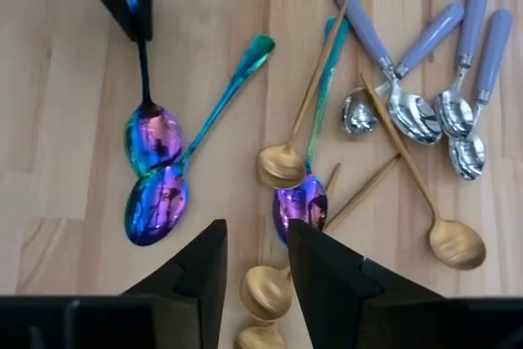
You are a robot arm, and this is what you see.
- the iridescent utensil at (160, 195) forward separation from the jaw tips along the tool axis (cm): 12
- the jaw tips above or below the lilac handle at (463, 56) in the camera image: below
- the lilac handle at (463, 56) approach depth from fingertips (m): 0.20
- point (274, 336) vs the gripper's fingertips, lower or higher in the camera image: lower
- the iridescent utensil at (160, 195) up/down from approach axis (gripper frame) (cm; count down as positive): 4
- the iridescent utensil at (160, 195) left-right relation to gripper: left
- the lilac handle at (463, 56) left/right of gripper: right
